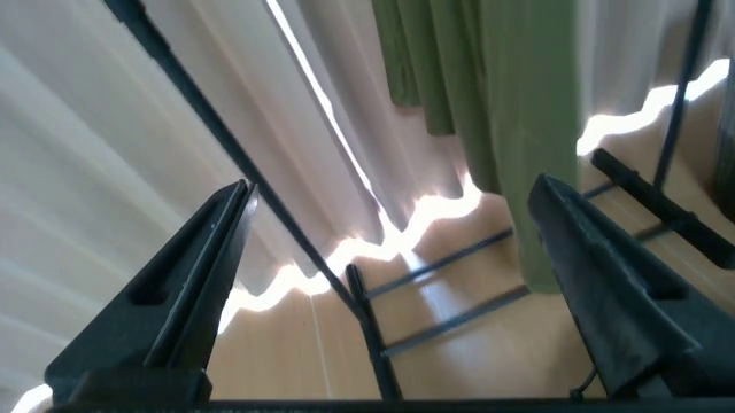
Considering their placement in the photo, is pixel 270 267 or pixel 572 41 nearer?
pixel 572 41

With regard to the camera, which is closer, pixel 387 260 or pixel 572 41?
pixel 572 41

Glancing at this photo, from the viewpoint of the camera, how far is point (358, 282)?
3.299 ft

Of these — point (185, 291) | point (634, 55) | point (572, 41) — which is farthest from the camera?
point (634, 55)

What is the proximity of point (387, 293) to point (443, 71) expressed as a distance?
64.1cm

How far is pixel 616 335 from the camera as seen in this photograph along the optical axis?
100mm

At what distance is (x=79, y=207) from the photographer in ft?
2.594

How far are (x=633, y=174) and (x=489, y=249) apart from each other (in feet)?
1.257

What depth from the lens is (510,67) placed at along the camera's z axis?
312 mm

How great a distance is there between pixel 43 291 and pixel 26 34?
63.0 centimetres

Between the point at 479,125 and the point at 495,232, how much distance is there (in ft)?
1.778

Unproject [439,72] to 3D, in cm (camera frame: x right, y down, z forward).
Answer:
(11.1, -19.1, 54.1)

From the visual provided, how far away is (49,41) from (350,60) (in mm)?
489

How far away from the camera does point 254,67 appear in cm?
69.9

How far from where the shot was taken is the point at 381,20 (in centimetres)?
63.4

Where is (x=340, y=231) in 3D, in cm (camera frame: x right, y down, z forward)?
(-6.2, 7.4, 107.6)

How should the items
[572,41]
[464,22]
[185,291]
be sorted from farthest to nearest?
[464,22] > [572,41] > [185,291]

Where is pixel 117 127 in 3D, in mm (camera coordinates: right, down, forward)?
(-450, -142, 690)

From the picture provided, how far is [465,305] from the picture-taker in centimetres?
86.7

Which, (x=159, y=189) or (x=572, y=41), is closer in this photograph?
(x=572, y=41)

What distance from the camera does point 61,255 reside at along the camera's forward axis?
2.755ft

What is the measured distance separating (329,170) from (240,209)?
74.6cm

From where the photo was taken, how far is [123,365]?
8.2cm
